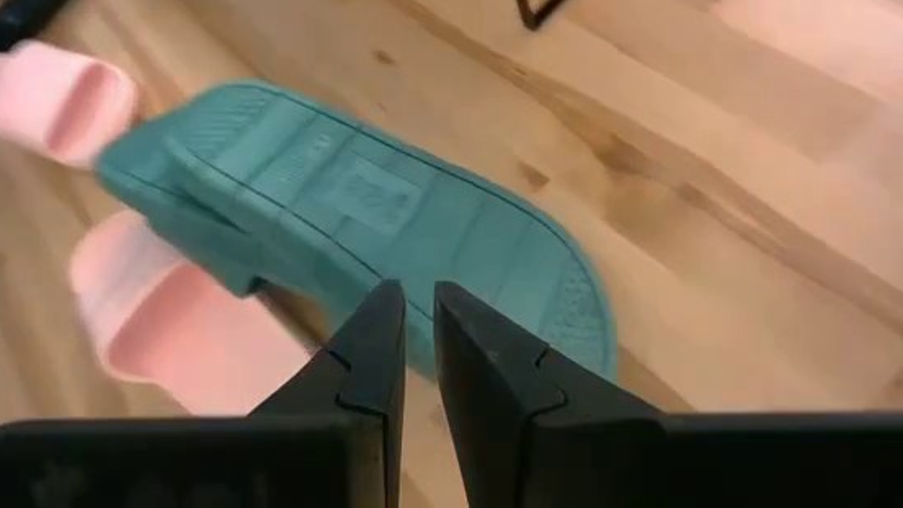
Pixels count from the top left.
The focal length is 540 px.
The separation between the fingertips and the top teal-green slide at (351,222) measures 0.147 m.
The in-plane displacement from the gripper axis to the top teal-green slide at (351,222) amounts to 0.025 m left and 0.038 m down.
